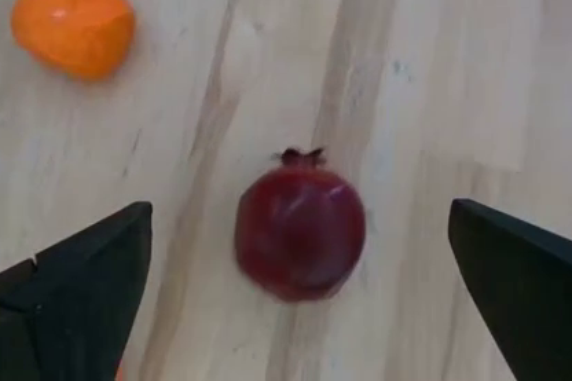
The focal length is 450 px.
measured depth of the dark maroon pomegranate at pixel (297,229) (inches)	5
